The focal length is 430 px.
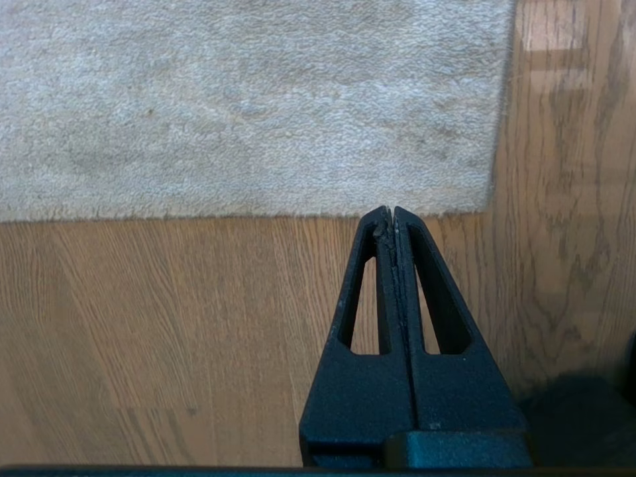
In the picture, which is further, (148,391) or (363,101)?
(148,391)

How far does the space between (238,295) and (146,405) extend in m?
0.244

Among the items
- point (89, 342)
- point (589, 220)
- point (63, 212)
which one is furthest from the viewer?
point (89, 342)

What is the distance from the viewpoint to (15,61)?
1.445ft

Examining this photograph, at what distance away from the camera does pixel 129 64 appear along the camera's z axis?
0.427m

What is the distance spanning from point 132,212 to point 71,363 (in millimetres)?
267

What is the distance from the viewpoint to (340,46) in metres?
0.395

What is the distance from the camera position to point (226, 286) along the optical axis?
0.526 metres

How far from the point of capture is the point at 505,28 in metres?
0.372

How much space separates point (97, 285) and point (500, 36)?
1.735 feet

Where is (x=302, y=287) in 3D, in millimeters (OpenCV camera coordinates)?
(-17, 59, 514)

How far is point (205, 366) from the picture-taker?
1.908ft

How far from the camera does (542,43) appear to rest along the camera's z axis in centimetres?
38.1

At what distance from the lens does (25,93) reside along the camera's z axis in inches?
17.82

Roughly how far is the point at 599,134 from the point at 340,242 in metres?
0.290

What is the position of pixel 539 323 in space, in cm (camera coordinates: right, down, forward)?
(27.1, 10.4, 49.8)

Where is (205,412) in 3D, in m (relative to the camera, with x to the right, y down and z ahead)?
(-0.158, 0.247, 0.614)

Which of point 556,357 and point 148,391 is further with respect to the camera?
point 148,391

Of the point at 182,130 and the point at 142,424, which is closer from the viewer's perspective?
the point at 182,130

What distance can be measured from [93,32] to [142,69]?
5.2 centimetres

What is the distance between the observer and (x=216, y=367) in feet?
1.899

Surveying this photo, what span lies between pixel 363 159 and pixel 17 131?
36.1 cm

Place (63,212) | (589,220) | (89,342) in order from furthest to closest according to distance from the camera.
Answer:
(89,342) > (63,212) > (589,220)
